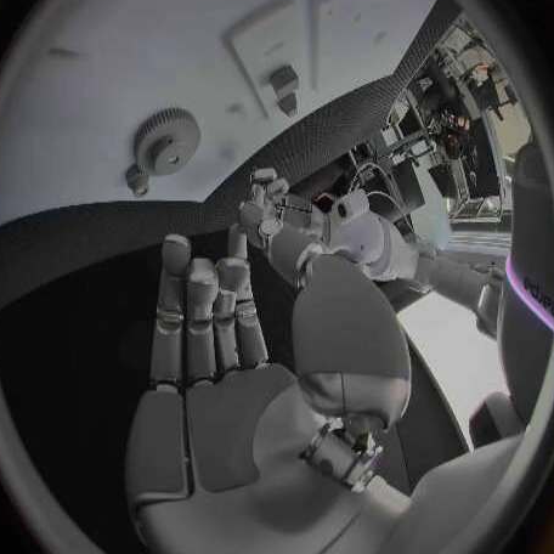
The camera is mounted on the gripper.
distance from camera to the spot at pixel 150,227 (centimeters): 21
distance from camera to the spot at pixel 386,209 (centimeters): 100
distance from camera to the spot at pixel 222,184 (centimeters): 25
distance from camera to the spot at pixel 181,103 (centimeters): 8
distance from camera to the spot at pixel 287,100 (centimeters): 13
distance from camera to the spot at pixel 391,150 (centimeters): 81
